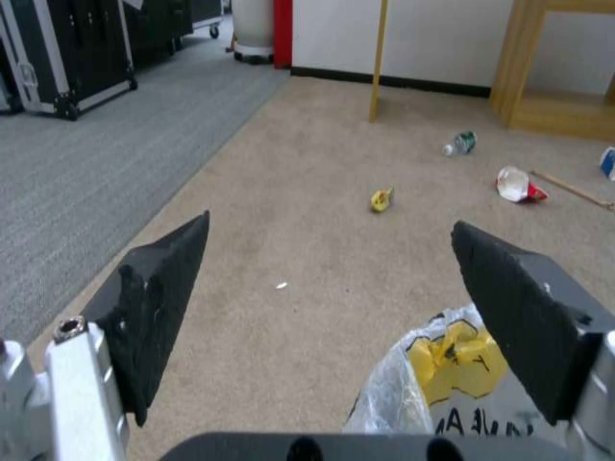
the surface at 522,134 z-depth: 1.45 m.
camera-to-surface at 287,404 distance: 0.52 m.
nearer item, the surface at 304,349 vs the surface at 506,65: The surface at 304,349.
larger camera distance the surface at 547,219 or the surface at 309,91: The surface at 309,91.
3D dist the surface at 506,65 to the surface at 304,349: 1.69 m.
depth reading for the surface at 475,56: 1.84 m.
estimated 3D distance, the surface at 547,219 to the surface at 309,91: 1.29 m.
